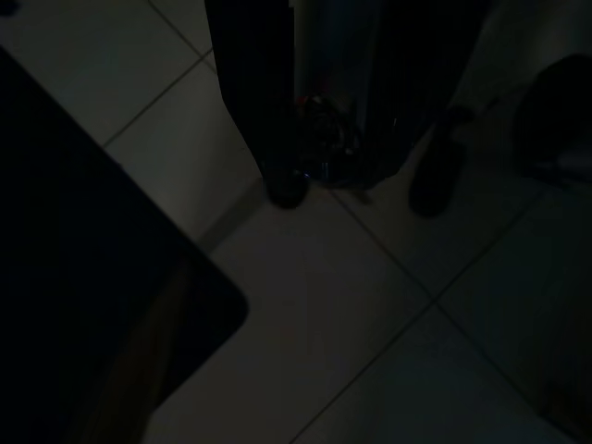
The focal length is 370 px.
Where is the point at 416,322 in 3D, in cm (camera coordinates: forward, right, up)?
(63.5, 21.1, -16.3)

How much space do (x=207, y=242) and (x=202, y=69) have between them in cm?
29.6

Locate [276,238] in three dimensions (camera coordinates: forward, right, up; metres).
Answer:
(0.628, -0.033, -0.016)

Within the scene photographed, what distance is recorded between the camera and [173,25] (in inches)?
24.95

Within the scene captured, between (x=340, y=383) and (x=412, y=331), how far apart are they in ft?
0.502

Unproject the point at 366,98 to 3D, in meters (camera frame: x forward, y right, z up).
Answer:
(0.074, 0.015, 0.027)

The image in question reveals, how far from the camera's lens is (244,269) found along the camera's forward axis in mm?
626

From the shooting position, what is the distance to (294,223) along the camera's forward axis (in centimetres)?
62.8

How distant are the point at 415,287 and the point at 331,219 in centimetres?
18.7

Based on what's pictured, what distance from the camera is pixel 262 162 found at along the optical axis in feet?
0.287

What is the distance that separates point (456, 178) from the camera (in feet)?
2.056

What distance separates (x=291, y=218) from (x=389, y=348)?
0.926ft

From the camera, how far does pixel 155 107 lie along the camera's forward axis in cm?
62.7

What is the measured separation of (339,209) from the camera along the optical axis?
630 mm

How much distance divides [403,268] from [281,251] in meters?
0.213

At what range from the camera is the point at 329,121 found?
84 mm

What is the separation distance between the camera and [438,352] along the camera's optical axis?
637mm

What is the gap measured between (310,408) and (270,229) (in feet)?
1.042
